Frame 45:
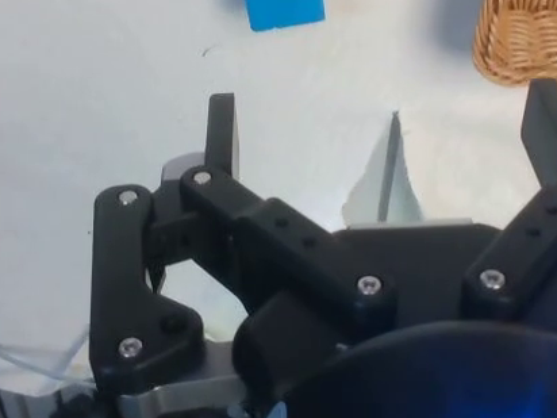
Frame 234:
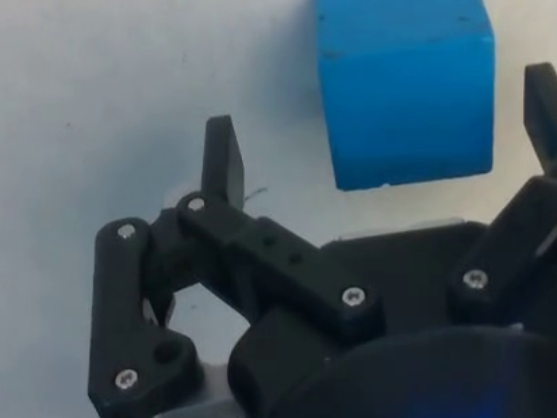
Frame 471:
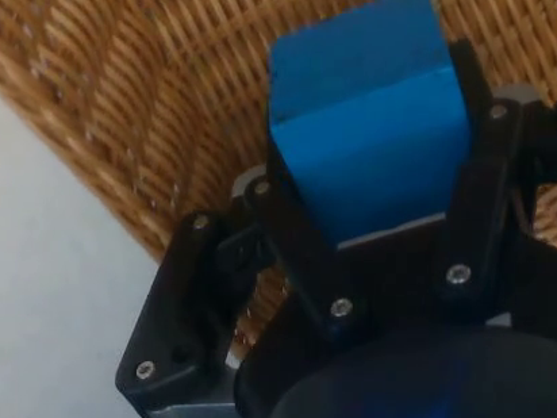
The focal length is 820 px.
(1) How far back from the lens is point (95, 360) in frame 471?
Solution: 42.0 cm
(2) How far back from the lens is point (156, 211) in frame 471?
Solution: 27.6 cm
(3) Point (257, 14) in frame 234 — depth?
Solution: 28.1 cm
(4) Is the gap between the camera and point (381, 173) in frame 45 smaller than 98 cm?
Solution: Yes
